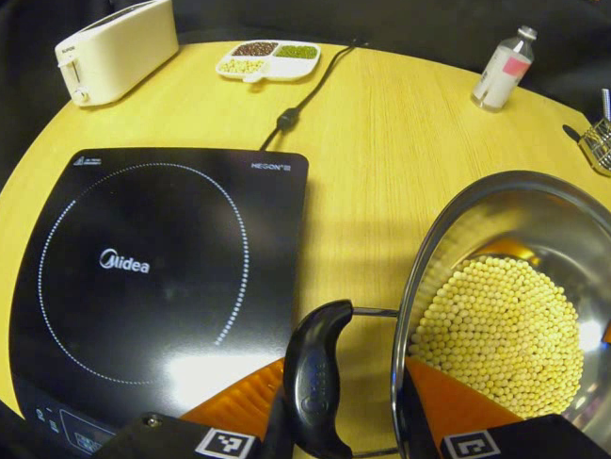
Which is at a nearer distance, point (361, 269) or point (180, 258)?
point (180, 258)

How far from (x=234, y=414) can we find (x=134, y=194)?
209mm

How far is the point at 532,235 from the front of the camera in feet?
0.608

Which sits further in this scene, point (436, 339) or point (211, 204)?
point (211, 204)

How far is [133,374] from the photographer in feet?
0.505

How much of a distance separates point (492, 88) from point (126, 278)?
548 mm

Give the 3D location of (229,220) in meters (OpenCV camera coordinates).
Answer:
(-0.056, -0.008, 0.215)

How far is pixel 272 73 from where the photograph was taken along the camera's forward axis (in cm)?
39.8

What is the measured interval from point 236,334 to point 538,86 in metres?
0.766

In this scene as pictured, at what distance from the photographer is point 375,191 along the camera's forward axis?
0.987 ft

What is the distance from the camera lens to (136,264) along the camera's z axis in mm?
193

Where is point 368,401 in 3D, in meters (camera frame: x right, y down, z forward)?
(0.043, 0.150, 0.193)

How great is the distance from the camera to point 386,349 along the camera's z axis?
215 mm

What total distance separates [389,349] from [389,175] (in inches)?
7.97

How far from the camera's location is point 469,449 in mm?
51

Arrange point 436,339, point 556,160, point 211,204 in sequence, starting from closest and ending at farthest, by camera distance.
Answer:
1. point 436,339
2. point 211,204
3. point 556,160

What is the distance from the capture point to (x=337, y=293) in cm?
24.1

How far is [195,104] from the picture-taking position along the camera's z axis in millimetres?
377

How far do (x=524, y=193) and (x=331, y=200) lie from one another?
17.9 centimetres

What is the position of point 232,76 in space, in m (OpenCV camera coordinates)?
(-0.122, -0.264, 0.401)

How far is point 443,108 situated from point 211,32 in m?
0.512

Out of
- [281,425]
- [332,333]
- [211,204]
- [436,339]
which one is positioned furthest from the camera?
[211,204]

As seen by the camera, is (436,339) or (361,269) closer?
(436,339)
